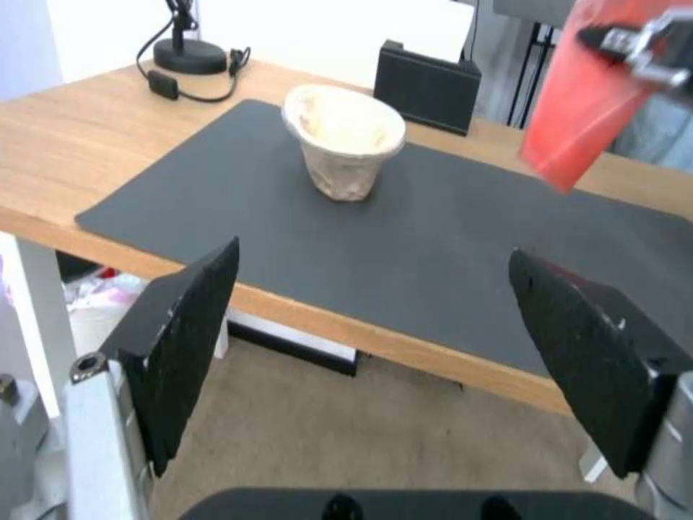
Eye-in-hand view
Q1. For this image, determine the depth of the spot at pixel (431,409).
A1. 1.461 m

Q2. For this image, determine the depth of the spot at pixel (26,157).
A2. 0.376 m

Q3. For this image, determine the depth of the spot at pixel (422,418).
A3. 1.427 m

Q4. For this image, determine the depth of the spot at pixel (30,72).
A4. 0.906 m

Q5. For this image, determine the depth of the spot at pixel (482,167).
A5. 0.622 m

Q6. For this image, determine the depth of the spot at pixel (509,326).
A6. 0.346 m

